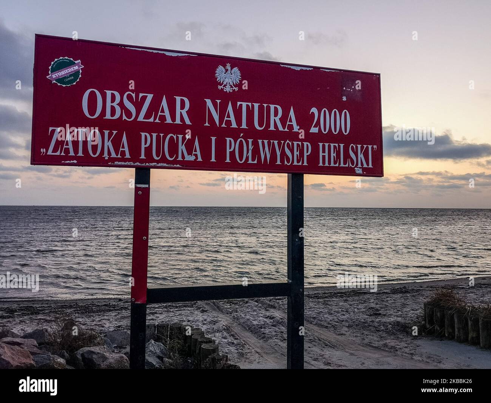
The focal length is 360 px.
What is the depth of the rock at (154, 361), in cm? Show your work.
Opposite edges: (144, 361), (163, 361)
Physical size ≈ 31.5 cm
Size in the image = 163 − 144 = 19 px
Distance = focal length × physical size / size in the image = 360 × 31.5 / 19 = 596.8 cm
